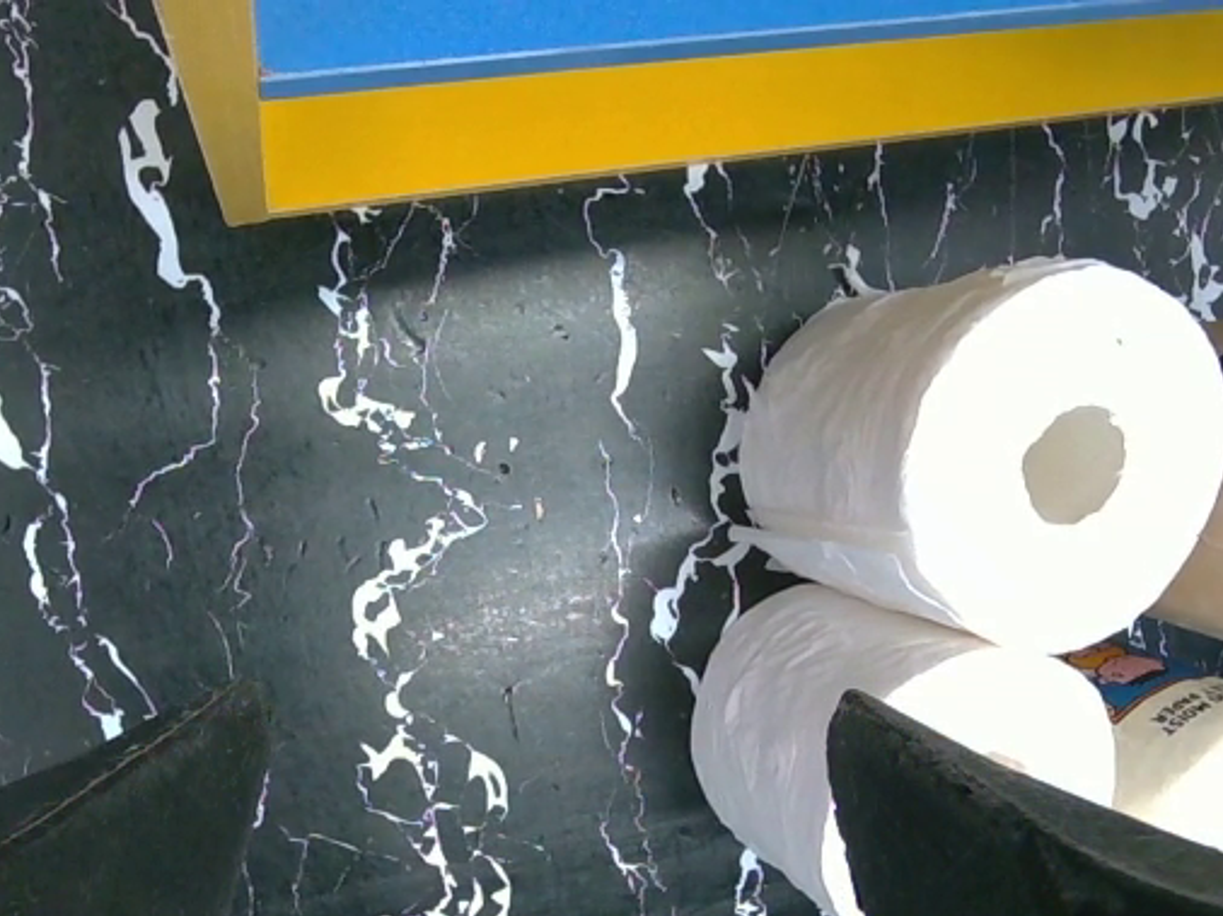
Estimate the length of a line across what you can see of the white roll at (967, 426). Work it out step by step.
Physical size: about 14.1 cm
Edge pixels: (770, 365), (1211, 503)
Size in pixels = sqrt((1211 - 770)^2 + (503 - 365)^2) = 462 px
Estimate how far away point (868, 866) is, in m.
0.13
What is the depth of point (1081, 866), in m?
0.08
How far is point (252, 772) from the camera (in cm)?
14.3
